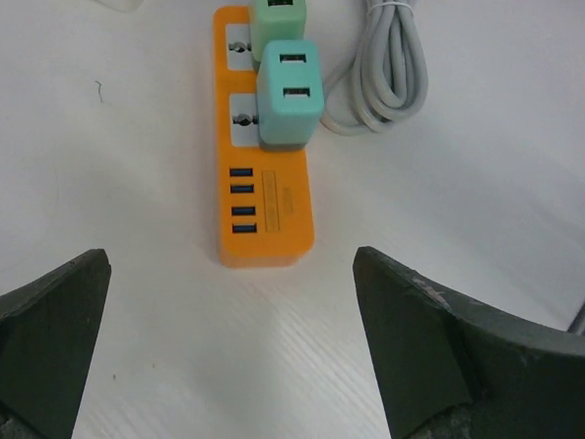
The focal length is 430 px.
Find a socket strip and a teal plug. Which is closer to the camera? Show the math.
Socket strip: at (266, 226), depth: about 21.8 cm
Teal plug: at (290, 82), depth: about 19.4 cm
Comparison: 19.4 < 21.8
Closer to the camera: teal plug
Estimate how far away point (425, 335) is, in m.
0.094
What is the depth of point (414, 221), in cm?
25.8
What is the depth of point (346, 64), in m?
0.282
